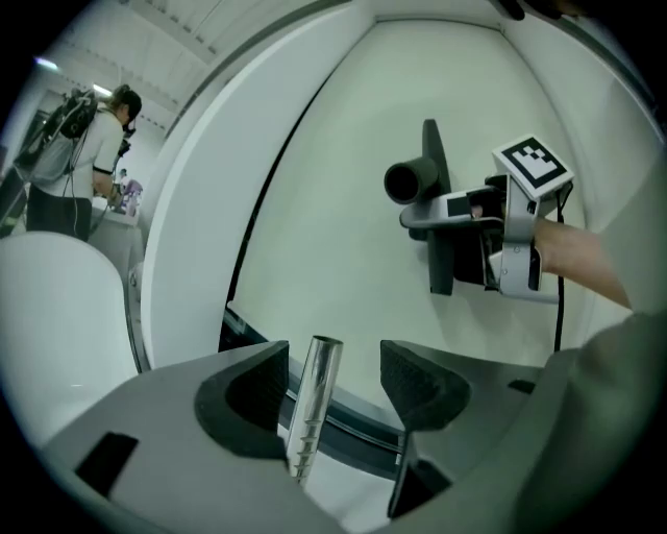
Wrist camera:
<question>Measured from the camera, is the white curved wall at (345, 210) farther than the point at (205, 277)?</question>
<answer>Nope.</answer>
